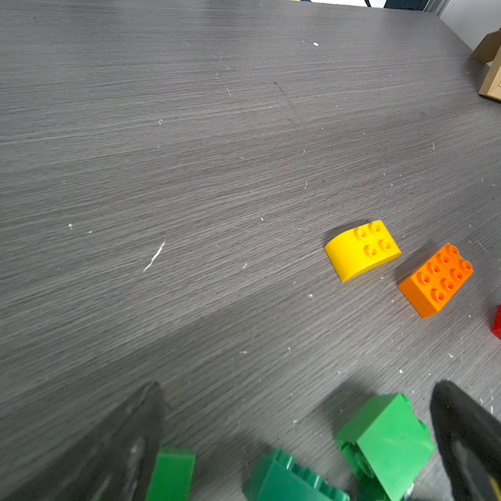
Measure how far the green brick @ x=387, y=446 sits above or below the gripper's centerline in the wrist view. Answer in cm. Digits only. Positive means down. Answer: +7.0
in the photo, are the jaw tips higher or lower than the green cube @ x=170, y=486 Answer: higher
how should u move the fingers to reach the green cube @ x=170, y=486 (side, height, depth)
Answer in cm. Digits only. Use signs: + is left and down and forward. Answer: [+5.2, +5.1, -0.1]
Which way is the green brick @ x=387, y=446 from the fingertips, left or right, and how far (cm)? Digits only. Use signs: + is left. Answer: -5.0
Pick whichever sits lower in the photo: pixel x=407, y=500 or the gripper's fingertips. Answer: pixel x=407, y=500
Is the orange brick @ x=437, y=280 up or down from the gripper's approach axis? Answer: down
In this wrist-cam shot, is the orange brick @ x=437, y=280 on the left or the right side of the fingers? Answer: right
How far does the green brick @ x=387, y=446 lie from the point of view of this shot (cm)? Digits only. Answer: 14.9
